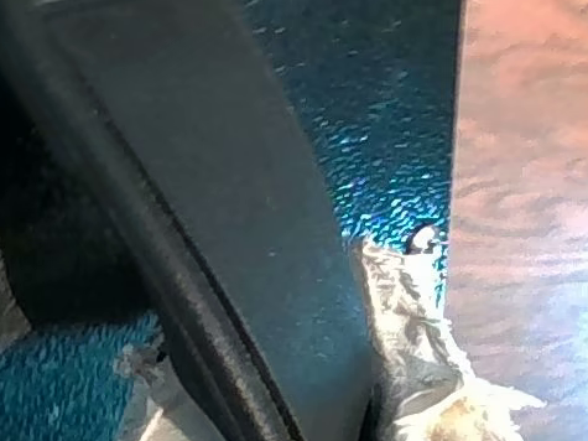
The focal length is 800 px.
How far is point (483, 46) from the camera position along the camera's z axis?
0.50 metres

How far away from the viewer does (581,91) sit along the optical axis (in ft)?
1.76

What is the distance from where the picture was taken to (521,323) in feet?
1.84

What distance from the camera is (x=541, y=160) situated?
0.54 m
